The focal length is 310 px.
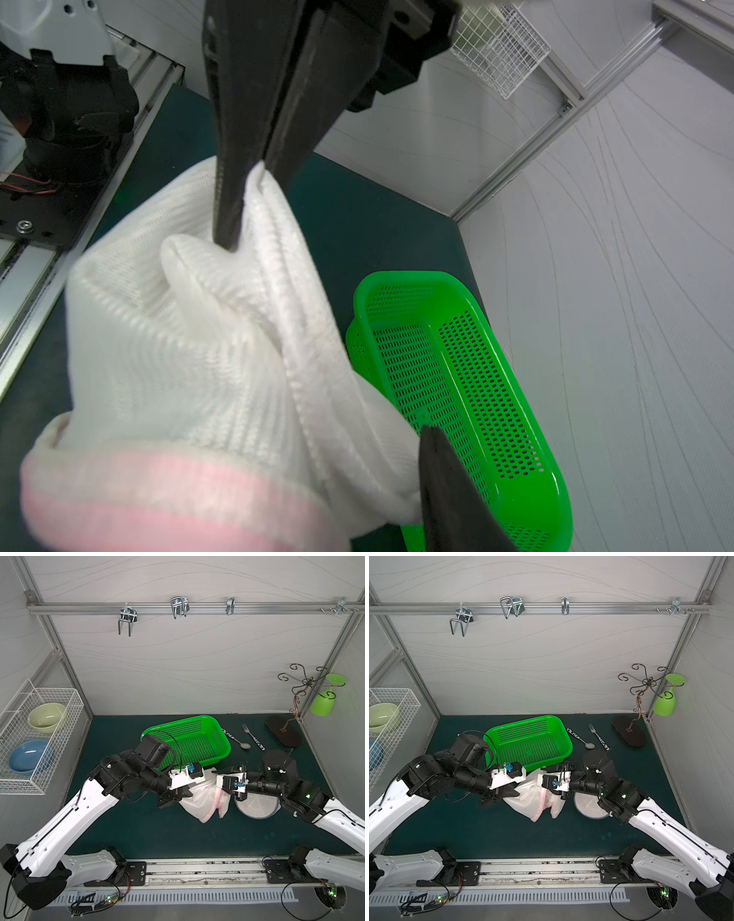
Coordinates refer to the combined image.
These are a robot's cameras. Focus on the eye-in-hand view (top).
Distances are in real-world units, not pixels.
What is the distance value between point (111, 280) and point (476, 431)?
1.838 feet

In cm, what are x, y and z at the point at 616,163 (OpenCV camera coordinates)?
(49.9, -21.0, 60.4)

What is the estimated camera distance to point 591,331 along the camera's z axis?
1.891 ft

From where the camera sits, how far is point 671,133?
53.8 centimetres

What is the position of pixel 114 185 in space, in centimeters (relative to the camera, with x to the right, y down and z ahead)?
(-32.6, -11.0, 40.2)

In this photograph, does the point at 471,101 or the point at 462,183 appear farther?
the point at 462,183

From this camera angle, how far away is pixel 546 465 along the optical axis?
1.475 feet

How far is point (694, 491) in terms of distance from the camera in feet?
1.419

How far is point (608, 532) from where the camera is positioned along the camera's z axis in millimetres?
499

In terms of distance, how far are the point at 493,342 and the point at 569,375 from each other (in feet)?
0.669

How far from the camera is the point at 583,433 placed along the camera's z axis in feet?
1.827

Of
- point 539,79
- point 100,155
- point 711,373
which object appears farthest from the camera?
point 539,79

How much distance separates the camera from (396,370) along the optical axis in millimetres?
514

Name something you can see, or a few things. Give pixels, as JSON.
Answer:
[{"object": "mesh", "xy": [187, 343]}]

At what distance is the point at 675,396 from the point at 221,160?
0.668 meters

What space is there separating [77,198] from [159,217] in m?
0.370

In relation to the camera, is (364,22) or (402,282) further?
(402,282)

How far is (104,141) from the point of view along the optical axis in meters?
0.339
